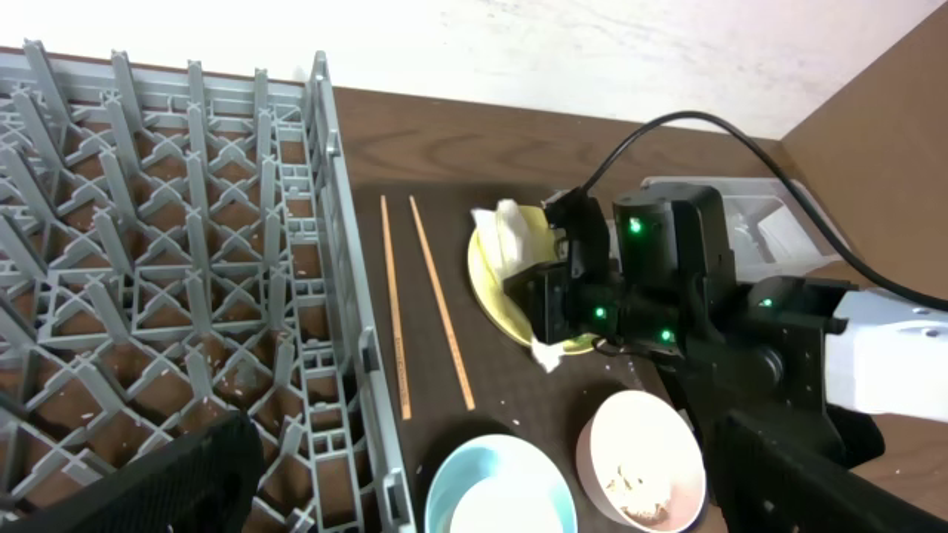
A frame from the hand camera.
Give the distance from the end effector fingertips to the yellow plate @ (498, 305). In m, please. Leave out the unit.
0.396

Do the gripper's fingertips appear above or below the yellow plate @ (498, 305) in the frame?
below

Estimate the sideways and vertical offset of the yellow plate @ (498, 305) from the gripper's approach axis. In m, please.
0.021 right / 0.179 down

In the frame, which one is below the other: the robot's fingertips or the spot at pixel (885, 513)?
the spot at pixel (885, 513)

